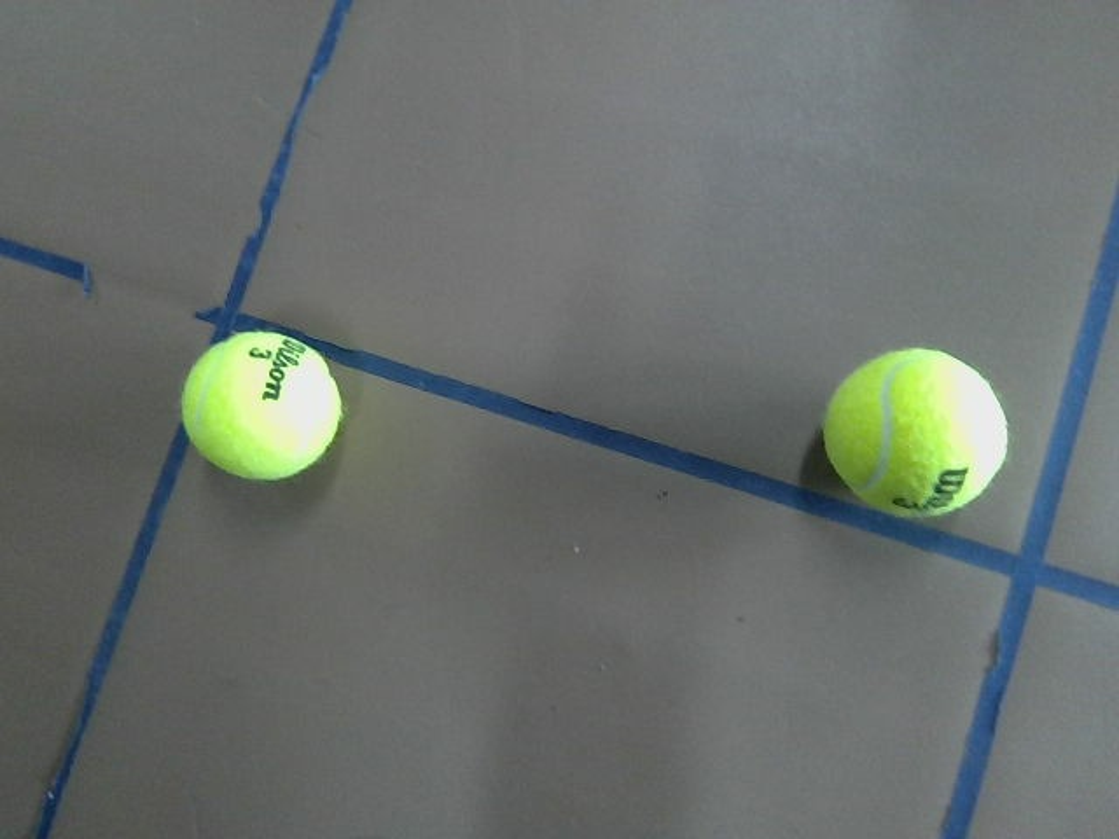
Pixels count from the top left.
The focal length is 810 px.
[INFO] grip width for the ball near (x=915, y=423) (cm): 6.6
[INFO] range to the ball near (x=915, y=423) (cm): 30.4
